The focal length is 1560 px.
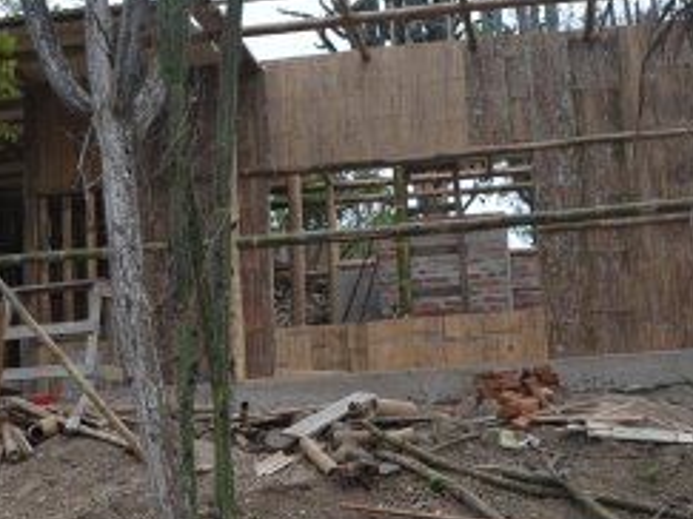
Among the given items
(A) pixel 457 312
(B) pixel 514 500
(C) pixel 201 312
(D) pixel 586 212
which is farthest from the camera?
(A) pixel 457 312

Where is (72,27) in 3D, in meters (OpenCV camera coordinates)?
(-2.19, -1.86, 12.39)

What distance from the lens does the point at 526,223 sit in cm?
1236

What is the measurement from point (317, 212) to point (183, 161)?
12193 mm

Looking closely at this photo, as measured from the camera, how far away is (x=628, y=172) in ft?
45.8

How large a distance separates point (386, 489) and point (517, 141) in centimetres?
542

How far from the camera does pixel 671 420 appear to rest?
435 inches

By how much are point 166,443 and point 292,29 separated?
7.45 meters

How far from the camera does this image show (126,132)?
23.8 feet

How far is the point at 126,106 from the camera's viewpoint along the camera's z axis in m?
7.23

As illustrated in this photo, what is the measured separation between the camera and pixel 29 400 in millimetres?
11385

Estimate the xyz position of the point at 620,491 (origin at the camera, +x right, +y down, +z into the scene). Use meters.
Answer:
(1.70, 1.45, 9.81)

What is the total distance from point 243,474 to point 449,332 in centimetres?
443

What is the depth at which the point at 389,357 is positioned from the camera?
13745mm

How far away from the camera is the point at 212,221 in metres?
6.42

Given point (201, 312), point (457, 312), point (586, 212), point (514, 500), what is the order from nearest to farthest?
point (201, 312) → point (514, 500) → point (586, 212) → point (457, 312)

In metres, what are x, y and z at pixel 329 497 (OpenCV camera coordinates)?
(-0.10, 1.43, 9.32)

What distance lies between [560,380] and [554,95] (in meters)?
3.29

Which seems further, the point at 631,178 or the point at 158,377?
the point at 631,178

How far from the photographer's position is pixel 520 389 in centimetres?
1130

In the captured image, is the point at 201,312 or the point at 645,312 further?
the point at 645,312

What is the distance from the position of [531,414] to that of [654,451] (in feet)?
2.84
